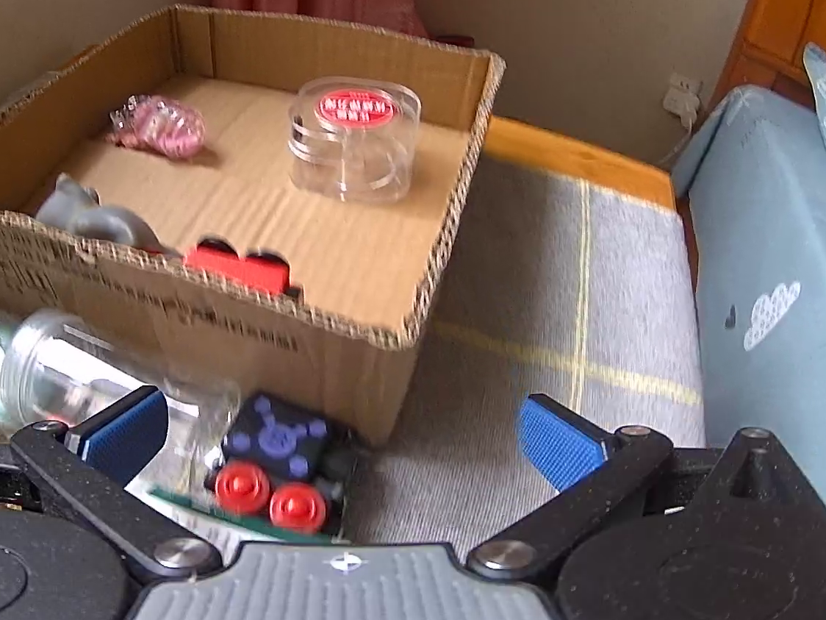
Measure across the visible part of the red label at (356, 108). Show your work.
Physical size ≈ 4.4 cm
Edge pixels: (316, 108), (394, 108)
Size in the image = 394 − 316 = 78 px
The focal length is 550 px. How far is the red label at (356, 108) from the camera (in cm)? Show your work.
Distance from the camera = focal length × physical size / size in the image = 550 × 4.4 / 78 = 31.0 cm
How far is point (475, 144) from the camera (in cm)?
24.3
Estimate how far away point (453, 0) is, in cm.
112.7
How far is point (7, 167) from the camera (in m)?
0.263
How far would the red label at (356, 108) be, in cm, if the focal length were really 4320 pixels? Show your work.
Distance from the camera = focal length × physical size / size in the image = 4320 × 4.4 / 78 = 243.7 cm
